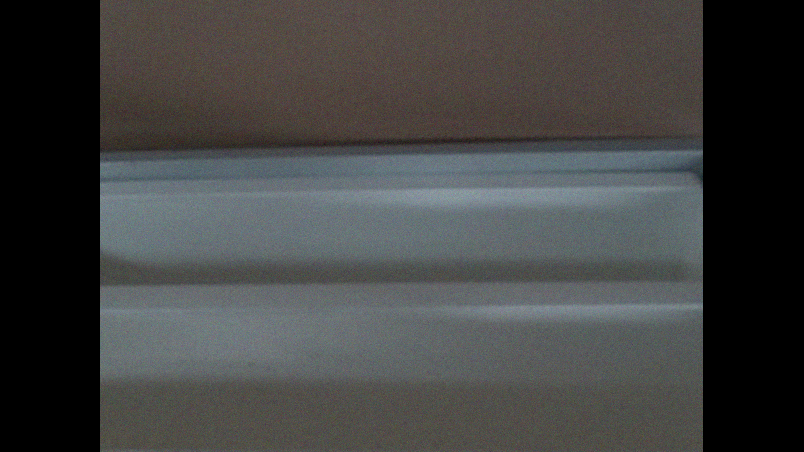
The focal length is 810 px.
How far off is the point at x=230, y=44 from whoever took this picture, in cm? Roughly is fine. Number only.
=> 28
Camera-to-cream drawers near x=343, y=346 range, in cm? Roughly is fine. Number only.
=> 23
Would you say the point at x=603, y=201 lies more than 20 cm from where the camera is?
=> Yes.
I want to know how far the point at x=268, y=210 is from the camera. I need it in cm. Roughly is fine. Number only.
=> 29
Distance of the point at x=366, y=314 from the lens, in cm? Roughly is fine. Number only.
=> 22
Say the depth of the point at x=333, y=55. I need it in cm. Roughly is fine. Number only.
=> 28
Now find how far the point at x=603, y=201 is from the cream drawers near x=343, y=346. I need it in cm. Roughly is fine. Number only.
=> 11
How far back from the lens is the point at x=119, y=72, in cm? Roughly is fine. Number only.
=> 29
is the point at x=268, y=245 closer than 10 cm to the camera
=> No.
